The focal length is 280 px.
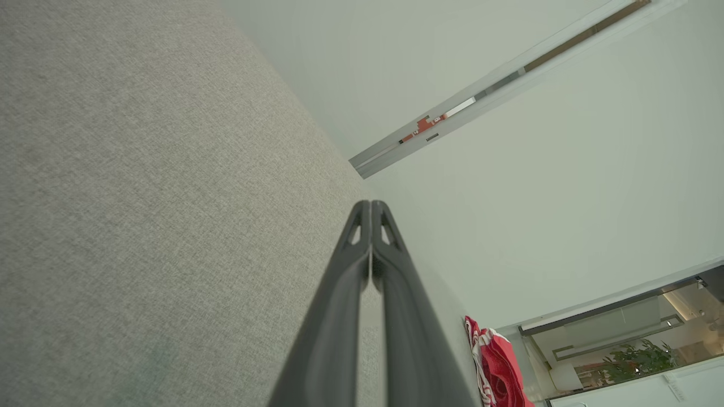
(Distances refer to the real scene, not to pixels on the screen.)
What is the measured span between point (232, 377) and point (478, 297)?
43.29 inches

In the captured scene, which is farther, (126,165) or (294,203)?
(294,203)

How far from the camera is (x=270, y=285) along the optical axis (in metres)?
0.217

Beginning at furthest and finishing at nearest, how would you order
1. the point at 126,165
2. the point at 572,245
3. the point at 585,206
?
the point at 572,245 > the point at 585,206 > the point at 126,165

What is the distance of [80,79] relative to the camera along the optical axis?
16.6 cm

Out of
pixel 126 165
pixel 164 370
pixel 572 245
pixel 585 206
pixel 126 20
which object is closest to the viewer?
pixel 164 370

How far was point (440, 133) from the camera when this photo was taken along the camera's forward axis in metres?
0.745

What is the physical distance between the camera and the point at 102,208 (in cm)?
14.9

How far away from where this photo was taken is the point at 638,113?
66.9 centimetres

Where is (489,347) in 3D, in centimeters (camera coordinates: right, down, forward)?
(25.1, 30.3, 53.2)

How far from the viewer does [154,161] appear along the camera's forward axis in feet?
0.605

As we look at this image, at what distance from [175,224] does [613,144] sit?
0.972 metres

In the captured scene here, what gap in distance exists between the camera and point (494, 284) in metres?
1.031

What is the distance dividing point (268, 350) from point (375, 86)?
647mm

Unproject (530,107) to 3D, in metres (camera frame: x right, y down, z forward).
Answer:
(0.426, -0.218, 0.685)

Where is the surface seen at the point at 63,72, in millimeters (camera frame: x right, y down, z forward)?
(-186, -76, 161)

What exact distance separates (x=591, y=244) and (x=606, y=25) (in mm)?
661

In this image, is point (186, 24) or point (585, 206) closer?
point (186, 24)

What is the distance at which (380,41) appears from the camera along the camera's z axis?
2.117 feet

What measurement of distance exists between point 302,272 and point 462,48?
63.5cm

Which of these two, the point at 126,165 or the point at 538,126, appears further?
the point at 538,126

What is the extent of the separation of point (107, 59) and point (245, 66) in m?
0.163

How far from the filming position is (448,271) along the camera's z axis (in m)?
1.016
